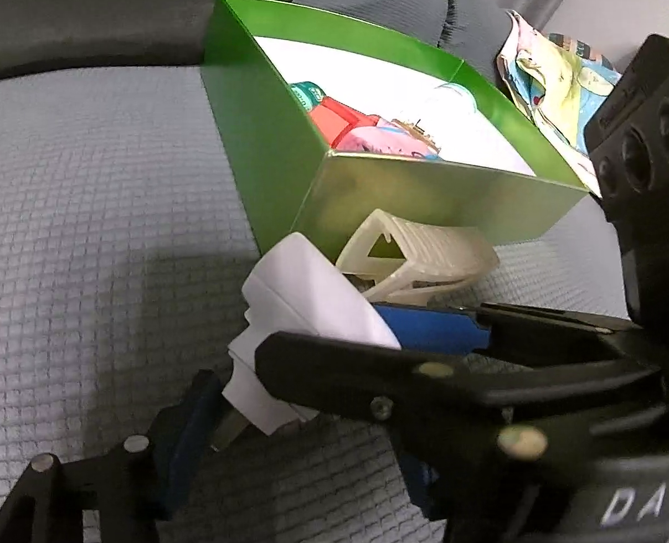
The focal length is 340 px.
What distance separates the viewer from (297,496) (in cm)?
9.5

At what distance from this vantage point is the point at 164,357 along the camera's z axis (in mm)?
104

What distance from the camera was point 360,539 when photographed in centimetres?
9.2

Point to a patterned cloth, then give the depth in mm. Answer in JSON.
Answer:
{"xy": [558, 75], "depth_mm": 596}

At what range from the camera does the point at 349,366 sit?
7.2 cm

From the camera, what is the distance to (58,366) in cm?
8.4

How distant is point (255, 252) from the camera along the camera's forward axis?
0.475 ft

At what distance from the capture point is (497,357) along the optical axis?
0.12 meters

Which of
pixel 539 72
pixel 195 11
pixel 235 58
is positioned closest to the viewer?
pixel 235 58

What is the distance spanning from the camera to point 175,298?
11.8 centimetres

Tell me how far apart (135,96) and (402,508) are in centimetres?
27.3

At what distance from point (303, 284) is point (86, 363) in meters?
0.08

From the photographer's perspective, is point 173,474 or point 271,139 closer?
point 173,474

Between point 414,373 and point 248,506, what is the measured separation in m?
0.07

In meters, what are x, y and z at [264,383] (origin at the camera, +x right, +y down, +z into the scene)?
(-0.018, 0.029, 0.083)

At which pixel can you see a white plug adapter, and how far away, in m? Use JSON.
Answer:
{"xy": [303, 307], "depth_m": 0.089}

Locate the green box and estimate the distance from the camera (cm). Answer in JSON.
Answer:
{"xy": [414, 196], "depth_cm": 12.3}

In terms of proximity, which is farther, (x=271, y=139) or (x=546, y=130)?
(x=546, y=130)

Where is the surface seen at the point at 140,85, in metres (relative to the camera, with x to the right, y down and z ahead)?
(-0.134, -0.137, 0.187)

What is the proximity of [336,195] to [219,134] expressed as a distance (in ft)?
0.38
